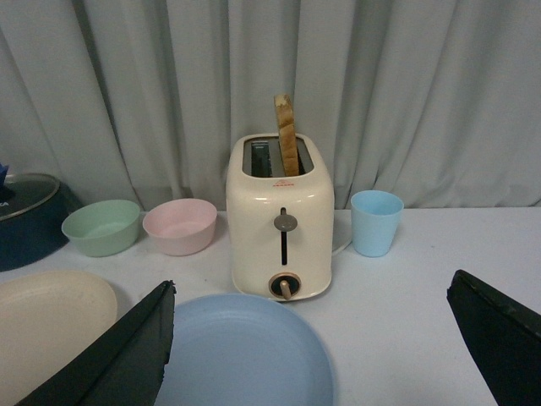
jaw tip to the cream toaster distance (centimetres) ... 25.3
jaw tip to the blue plate seen at [243, 350] distance (centimetres) ... 30.5
jaw tip to the cream-beige plate seen at [55, 312] distance (centimetres) ... 44.5
